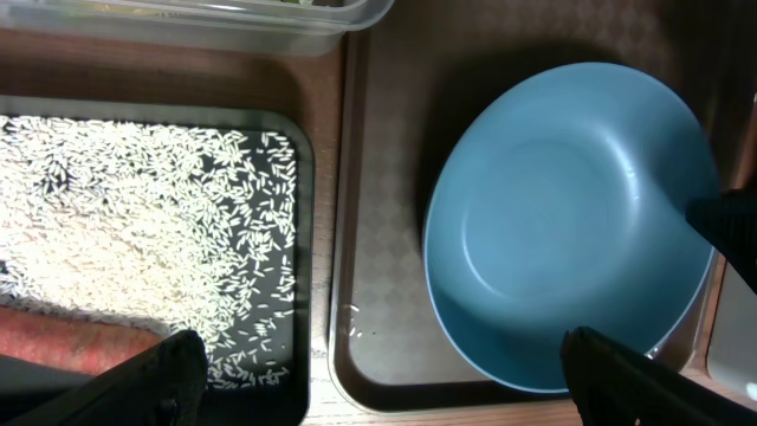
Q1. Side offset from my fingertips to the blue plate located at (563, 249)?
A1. From here, 13.4 centimeters to the right.

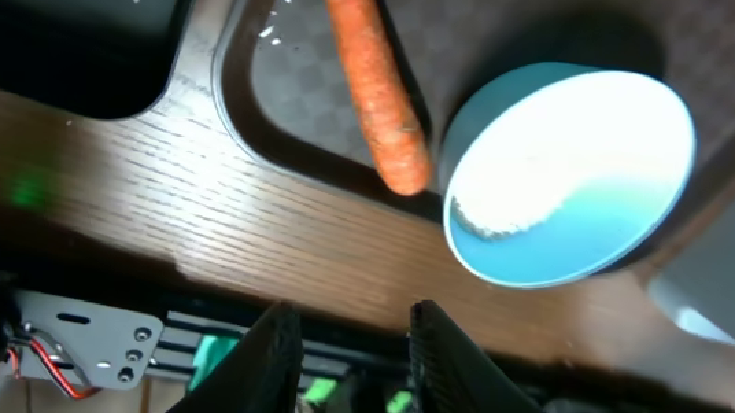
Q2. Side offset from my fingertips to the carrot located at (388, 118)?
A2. From here, 1.7 centimeters to the right.

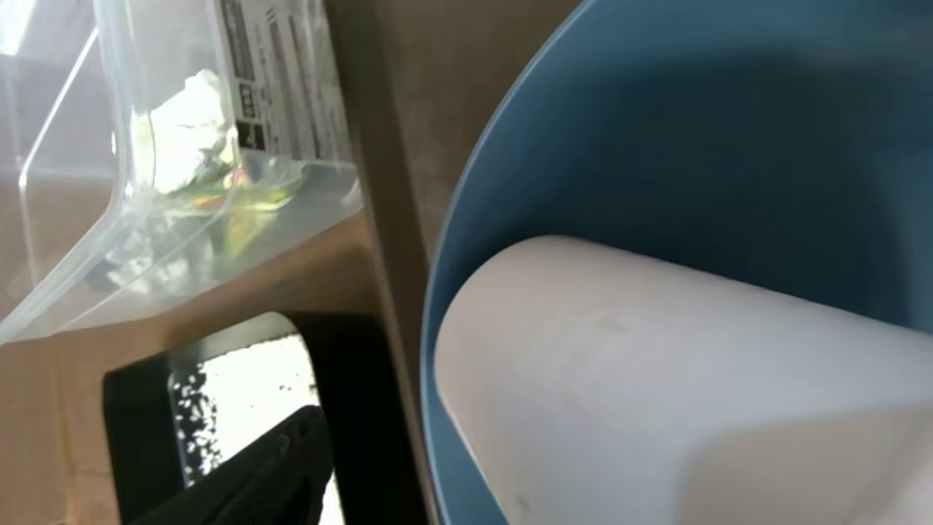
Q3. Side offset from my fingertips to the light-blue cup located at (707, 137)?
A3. From here, 6.0 centimeters to the right.

